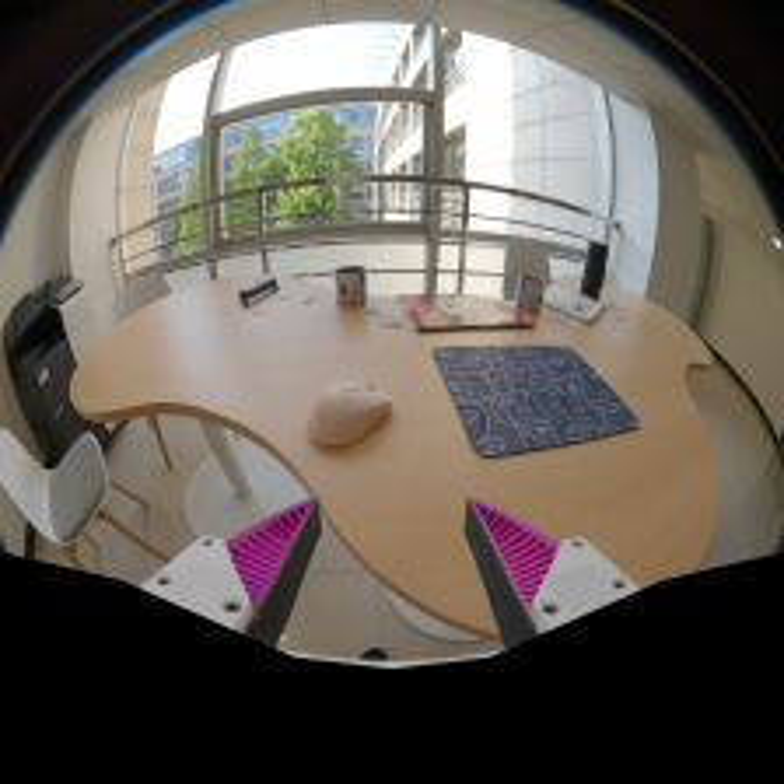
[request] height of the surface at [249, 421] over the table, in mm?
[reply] It's 0 mm up.
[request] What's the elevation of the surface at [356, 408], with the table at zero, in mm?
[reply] Its height is 28 mm.
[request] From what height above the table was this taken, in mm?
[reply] The camera is at 253 mm.
